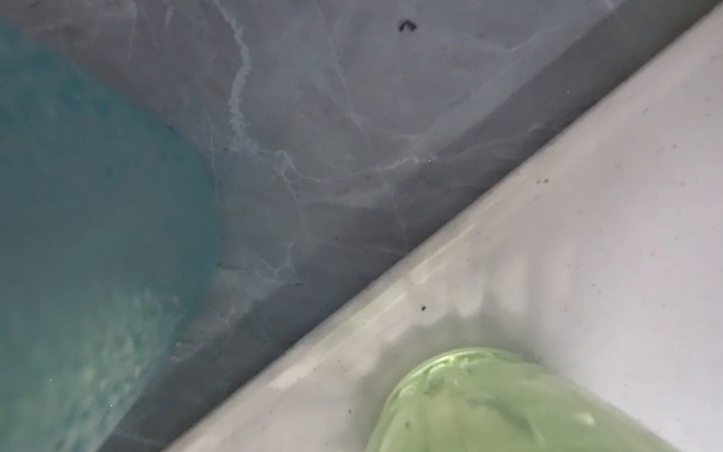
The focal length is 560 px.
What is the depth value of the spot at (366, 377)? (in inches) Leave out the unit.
5.9
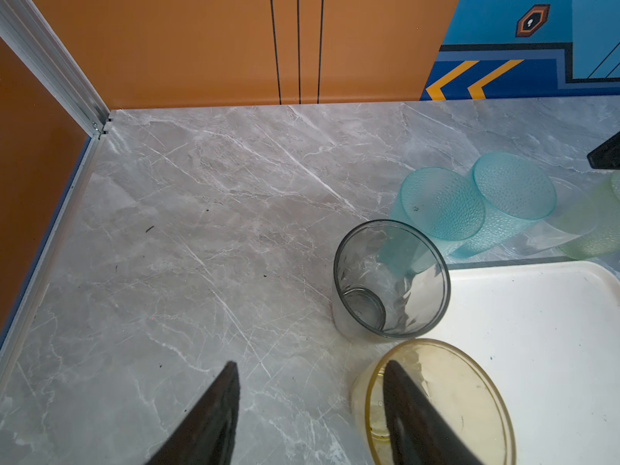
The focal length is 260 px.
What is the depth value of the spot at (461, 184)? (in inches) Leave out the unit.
10.3
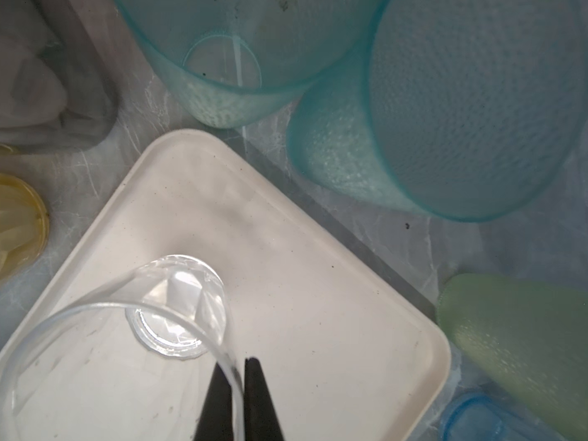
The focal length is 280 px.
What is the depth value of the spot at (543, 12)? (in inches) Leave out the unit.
4.0
